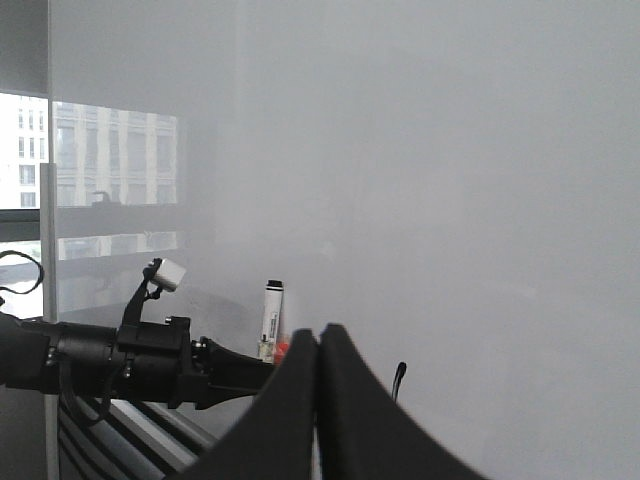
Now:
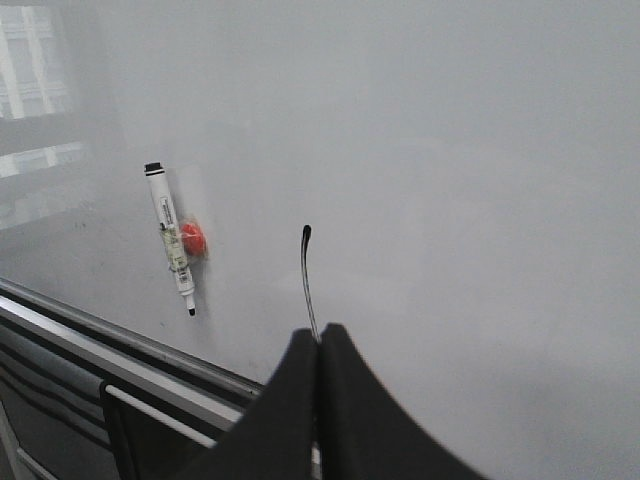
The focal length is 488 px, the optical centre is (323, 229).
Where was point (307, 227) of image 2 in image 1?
[402, 364]
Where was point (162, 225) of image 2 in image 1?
[264, 337]
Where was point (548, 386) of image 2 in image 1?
out of view
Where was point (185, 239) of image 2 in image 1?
[277, 356]
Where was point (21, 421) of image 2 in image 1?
out of view
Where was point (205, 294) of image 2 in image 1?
hidden
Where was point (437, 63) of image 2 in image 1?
[552, 241]
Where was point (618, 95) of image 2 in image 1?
out of view
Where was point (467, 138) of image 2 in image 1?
[577, 313]
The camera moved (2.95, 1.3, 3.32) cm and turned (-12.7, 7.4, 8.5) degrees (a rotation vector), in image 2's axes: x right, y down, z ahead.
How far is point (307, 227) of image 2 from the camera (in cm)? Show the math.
Same point in image 1: (402, 364)
Lens distortion: small
Corrected for the turn = (402, 364) rotated by (12.7, -7.4, -8.5) degrees = (347, 244)
Parallax in x = 347 - 307 = 40 px
Pixels from centre = 347 - 323 = 24 px
Depth = (focal length × move right - pixels from centre × move ahead) / parallax = (488 × 2.95 - 24 × 3.32) / 40 = (1439.6 - 79.68) / 40 = 1359.92 / 40 = 34.0 cm
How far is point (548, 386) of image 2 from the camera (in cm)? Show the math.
Same point in image 1: out of view, so can't triangulate
Depth by eye ≈ 27.9 cm
